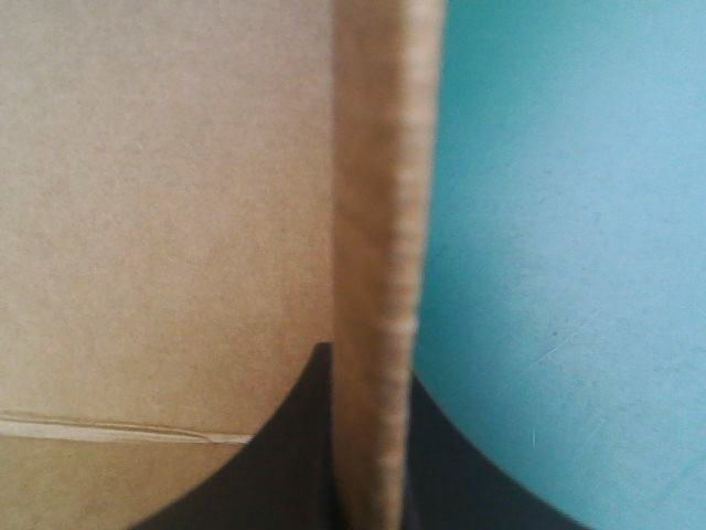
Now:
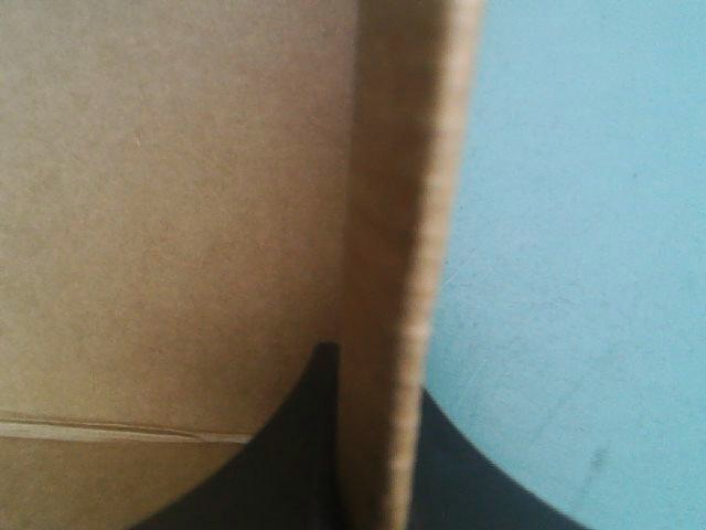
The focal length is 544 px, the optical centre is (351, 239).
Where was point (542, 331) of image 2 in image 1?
[660, 395]
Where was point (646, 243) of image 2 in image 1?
out of view
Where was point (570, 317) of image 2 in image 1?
[692, 383]
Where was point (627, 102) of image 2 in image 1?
out of view
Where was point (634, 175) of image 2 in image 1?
out of view
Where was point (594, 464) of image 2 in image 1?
out of view
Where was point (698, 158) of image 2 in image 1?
out of view
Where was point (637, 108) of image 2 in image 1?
out of view
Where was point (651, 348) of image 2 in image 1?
out of view
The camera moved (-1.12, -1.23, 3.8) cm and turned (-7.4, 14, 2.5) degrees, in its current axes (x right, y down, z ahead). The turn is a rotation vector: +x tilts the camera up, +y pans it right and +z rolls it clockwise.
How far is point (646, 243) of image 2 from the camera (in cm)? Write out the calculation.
In image 1: out of view, so can't triangulate
Estimated depth: about 28.6 cm
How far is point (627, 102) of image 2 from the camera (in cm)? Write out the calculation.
In image 1: out of view, so can't triangulate
Estimated depth: about 29.4 cm
